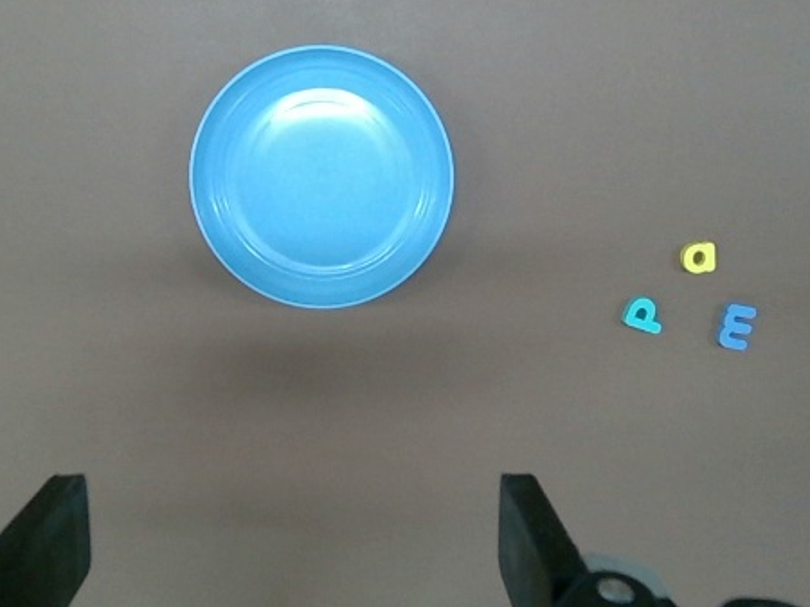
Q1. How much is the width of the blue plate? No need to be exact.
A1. Approx. 0.20 meters

